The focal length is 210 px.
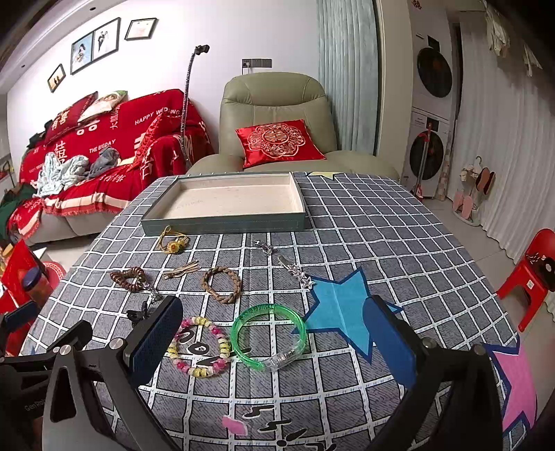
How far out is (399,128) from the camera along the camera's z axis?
1.076 meters

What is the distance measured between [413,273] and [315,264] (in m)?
0.152

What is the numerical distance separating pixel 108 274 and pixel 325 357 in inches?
13.02

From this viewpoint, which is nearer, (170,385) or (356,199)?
(170,385)

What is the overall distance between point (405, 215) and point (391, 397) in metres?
0.374

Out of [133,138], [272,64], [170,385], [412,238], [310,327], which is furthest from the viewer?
[272,64]

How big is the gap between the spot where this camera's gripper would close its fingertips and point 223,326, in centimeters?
11.2

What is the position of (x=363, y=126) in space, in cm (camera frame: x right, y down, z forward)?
(55.4, -67.3, 108.6)

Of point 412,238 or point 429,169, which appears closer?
point 412,238

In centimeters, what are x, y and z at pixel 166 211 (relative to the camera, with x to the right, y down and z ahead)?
(-22.4, -5.5, 41.4)

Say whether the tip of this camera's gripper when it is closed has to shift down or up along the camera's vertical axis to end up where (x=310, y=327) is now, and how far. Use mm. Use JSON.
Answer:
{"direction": "down", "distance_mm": 58}

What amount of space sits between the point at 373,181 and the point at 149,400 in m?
0.671

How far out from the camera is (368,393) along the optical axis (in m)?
0.140

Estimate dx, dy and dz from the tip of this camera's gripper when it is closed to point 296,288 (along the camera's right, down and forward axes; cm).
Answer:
(2.9, 2.5, 12.4)

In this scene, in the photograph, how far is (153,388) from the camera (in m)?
0.141

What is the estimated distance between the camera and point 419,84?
110.2 cm

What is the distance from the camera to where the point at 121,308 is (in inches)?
8.46

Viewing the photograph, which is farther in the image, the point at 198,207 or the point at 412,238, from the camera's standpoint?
the point at 198,207

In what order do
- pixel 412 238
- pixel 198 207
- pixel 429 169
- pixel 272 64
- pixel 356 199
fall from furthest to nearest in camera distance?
pixel 429 169, pixel 272 64, pixel 356 199, pixel 198 207, pixel 412 238

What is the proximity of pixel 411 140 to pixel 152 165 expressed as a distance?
74.15 inches

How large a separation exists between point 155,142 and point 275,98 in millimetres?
810

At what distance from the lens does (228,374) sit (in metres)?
0.164

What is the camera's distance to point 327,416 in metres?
0.128

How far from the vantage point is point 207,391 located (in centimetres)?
14.8

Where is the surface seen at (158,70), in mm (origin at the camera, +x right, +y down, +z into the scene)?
(-999, -1459, 1244)

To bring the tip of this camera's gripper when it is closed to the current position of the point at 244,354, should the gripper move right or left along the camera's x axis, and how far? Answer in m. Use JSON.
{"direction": "left", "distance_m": 0.027}

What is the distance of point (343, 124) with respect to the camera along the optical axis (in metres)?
1.251
